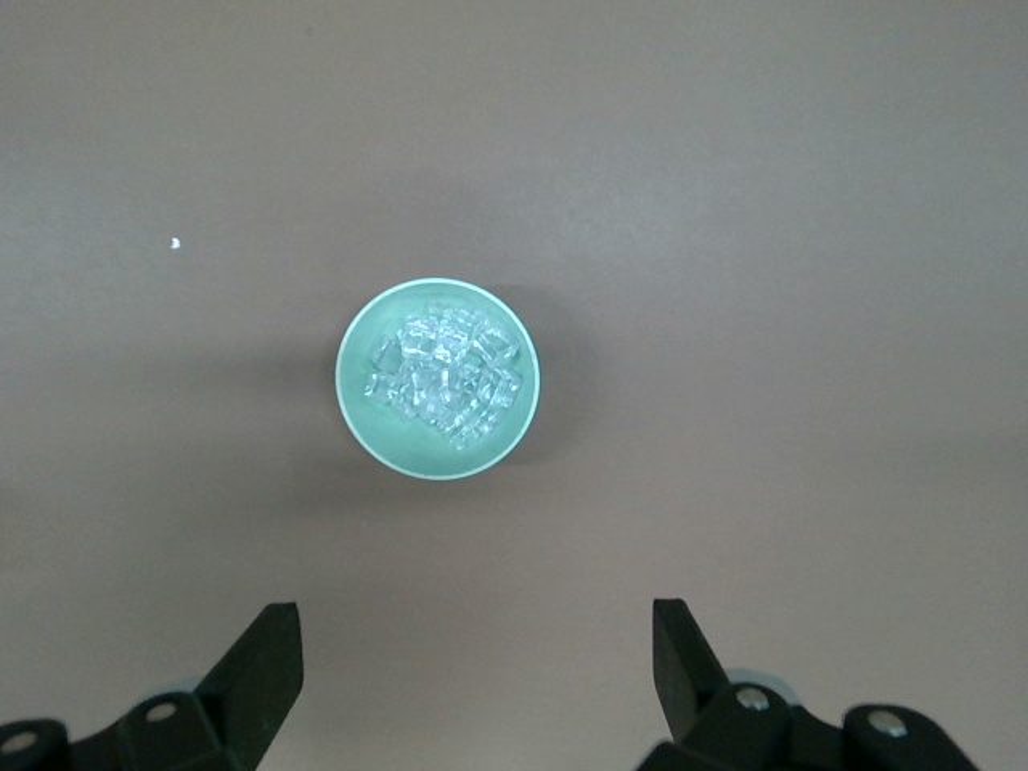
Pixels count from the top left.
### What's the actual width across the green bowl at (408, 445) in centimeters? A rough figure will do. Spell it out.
Fourteen centimetres.

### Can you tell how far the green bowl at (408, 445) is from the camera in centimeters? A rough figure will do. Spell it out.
Forty-three centimetres.

